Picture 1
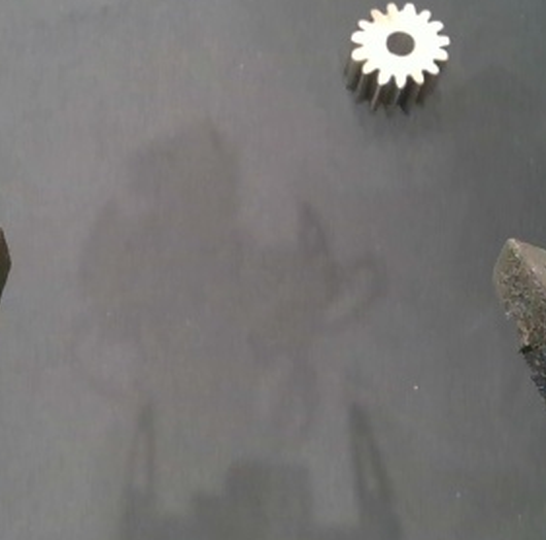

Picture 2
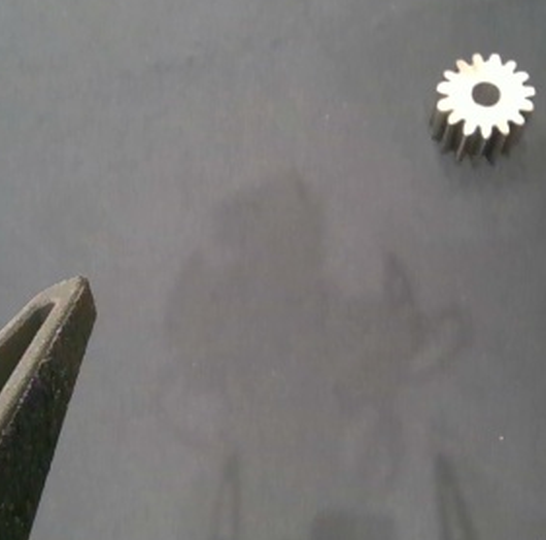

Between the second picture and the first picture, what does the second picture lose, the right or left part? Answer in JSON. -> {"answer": "right"}
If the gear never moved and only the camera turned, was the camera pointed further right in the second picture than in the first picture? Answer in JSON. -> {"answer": "no"}
